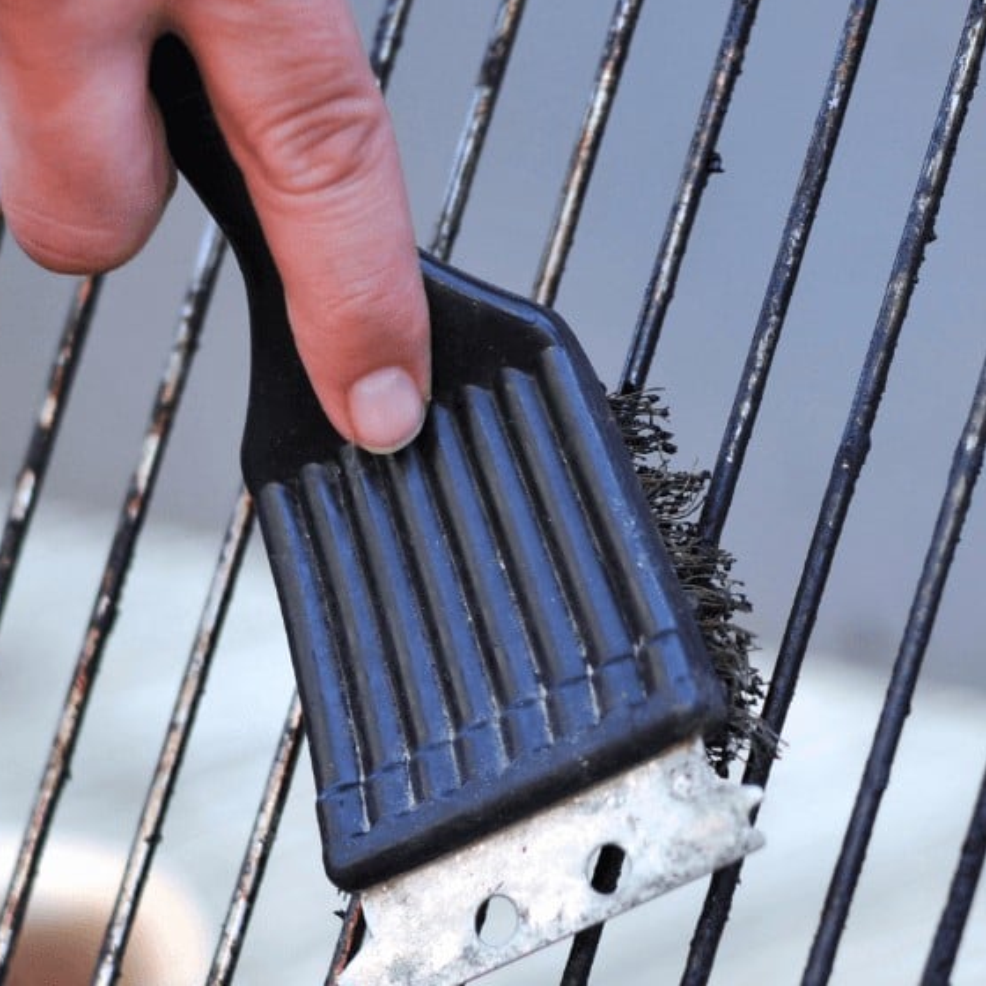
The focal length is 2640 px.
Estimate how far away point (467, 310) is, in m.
0.41
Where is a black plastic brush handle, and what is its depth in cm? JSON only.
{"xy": [455, 559], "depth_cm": 41.1}
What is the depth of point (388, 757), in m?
0.41
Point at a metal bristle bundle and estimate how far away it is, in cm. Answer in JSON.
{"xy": [698, 573], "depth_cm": 41.0}
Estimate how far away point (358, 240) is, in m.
0.38
